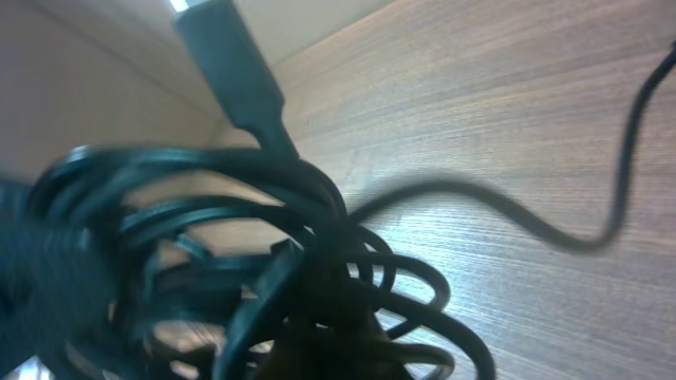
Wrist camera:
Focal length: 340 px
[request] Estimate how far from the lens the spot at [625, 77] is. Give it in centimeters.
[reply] 25.5 centimeters
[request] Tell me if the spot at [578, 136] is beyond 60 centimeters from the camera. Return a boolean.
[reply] False
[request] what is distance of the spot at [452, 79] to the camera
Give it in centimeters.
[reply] 38.5 centimeters
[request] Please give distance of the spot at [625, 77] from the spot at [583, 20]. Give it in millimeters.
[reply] 80 millimeters
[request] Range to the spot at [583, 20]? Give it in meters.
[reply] 0.301 meters
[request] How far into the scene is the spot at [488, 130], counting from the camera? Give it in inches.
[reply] 12.7 inches
